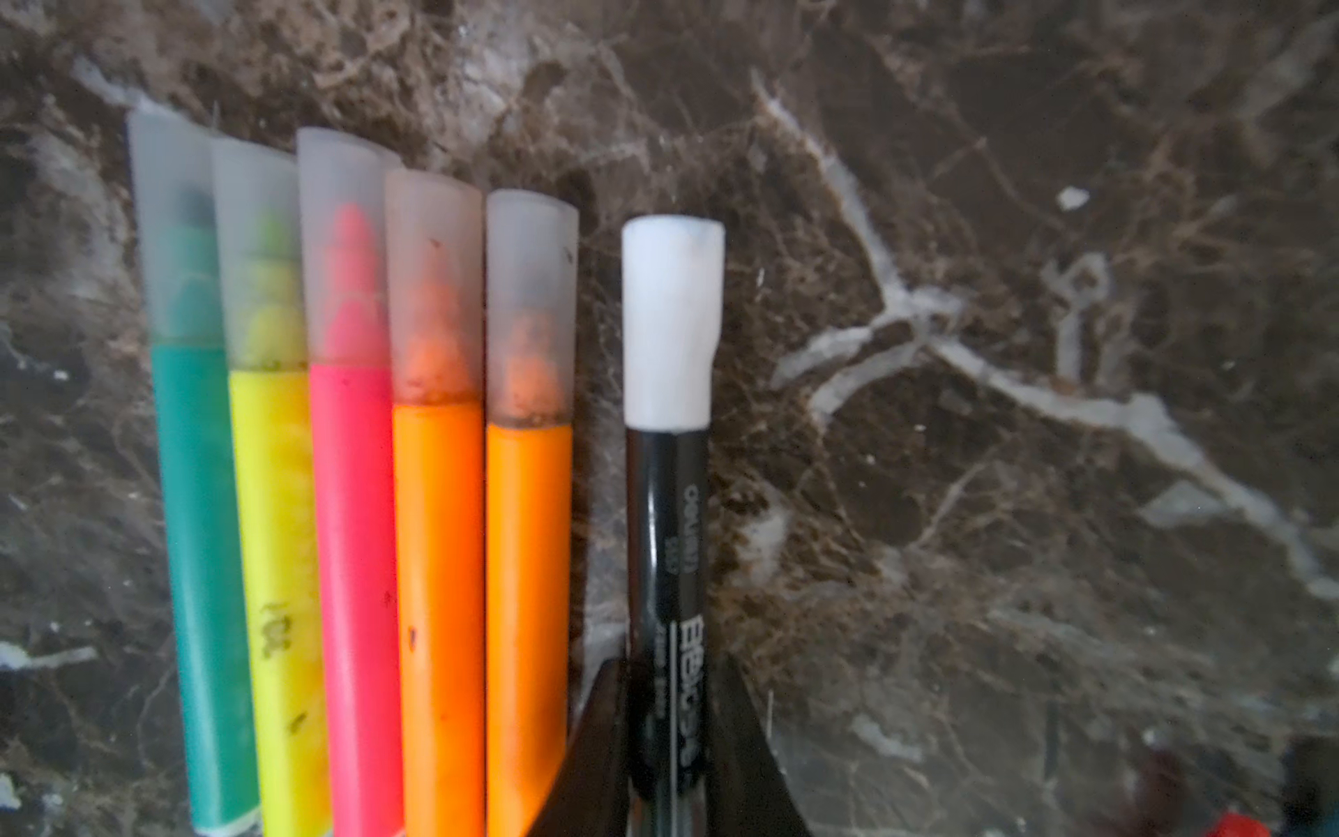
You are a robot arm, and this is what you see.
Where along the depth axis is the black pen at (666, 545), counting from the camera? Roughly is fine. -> 3in
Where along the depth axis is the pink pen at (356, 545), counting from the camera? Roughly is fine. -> 3in
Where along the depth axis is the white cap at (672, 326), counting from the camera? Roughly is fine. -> 3in
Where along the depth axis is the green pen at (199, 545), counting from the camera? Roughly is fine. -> 4in
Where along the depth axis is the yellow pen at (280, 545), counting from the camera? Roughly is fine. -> 3in
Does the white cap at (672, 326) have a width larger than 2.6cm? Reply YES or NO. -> NO
